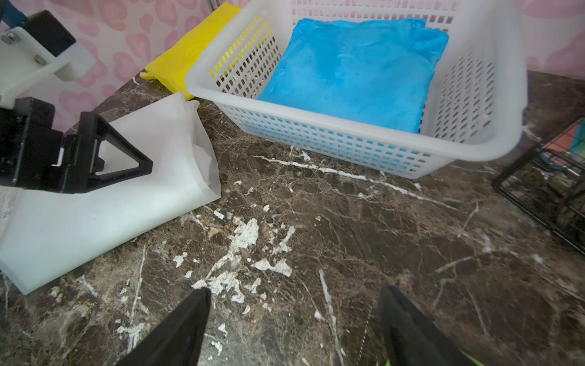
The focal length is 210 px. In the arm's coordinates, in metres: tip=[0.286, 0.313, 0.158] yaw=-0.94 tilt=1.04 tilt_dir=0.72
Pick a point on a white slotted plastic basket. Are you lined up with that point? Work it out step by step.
White slotted plastic basket: at (506, 95)
Going straight down, the gripper lands at: (311, 313)
Offset right in the picture ≈ 0.185 m
Offset up in the picture ≈ 0.150 m
Picture right, in the arm's axes = (cos(yaw), sin(yaw)) = (cos(-0.94), sin(-0.94)) = (0.590, -0.808)
Picture up, in the arm's axes = (-sin(yaw), cos(yaw)) = (0.808, 0.590)
Move = offset right × picture right + offset up × picture up = 0.185 × (0.590, -0.808) + 0.150 × (0.808, 0.590) = (0.230, -0.061) m
New position = tip + move = (0.286, 0.313) + (0.230, -0.061) = (0.516, 0.252) m
Distance to move = √(0.230² + (-0.061)²) = 0.238 m
Lined up (within 0.02 m)? 0.238 ≥ 0.02, so no
